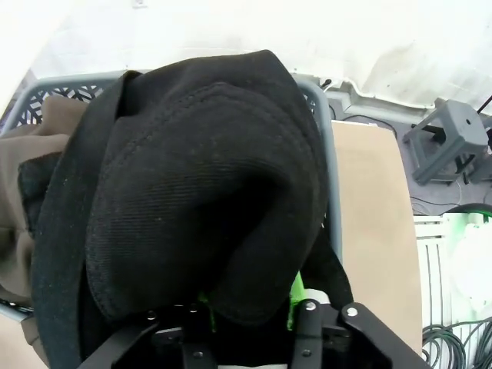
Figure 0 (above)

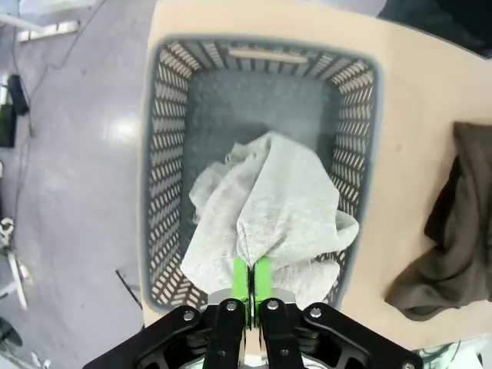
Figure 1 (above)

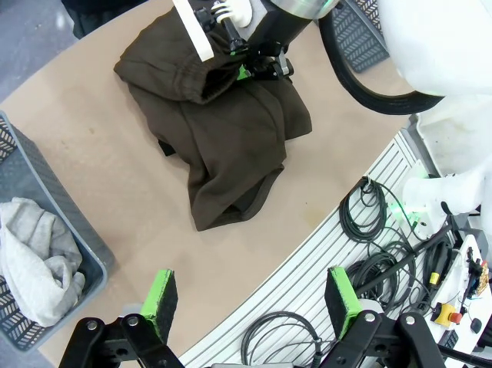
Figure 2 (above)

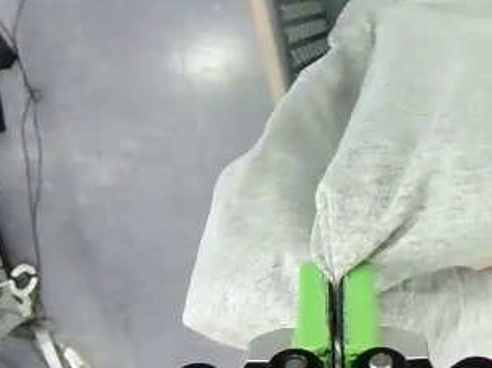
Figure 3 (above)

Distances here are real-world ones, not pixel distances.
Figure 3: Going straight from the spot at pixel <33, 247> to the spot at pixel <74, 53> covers 77.2 cm.
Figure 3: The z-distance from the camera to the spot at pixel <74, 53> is 169.4 cm.
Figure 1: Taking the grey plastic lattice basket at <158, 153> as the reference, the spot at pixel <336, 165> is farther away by 6.3 cm.
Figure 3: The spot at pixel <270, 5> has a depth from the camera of 39.9 cm.
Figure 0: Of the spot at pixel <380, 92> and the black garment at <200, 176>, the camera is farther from the spot at pixel <380, 92>.
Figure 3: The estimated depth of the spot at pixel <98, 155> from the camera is 178.3 cm.
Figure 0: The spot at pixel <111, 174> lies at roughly 7.8 cm from the camera.
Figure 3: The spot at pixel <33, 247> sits 205.3 cm from the camera.
